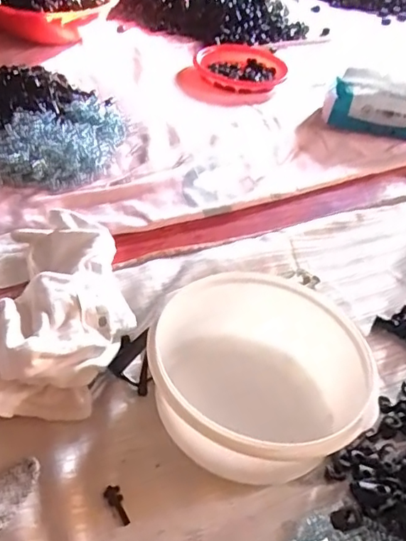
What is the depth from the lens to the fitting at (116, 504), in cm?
37.2
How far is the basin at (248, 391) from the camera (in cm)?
41.0
